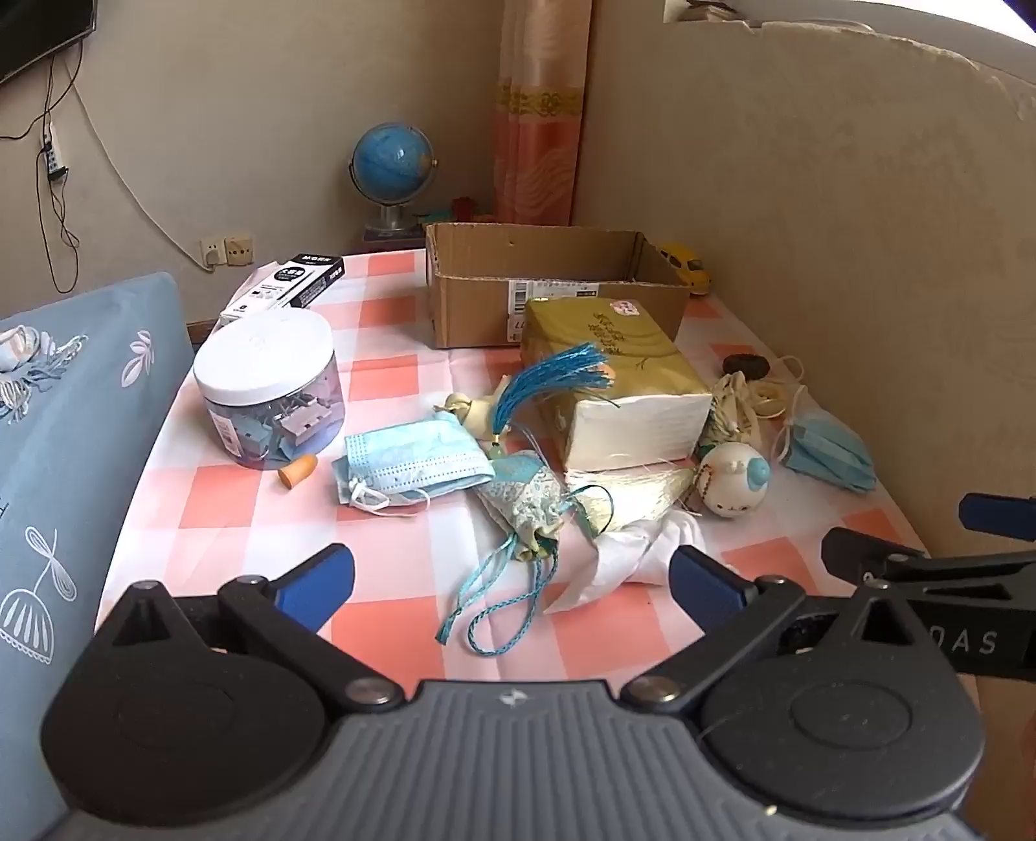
- Which direction, right or left as seen in the image, should the white tissue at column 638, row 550 be nudged to get it farther from the face mask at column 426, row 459?
= right
- Would moving the face mask a bit to the left, as the camera sees it, bring it sideways closer to the white tissue?
= no
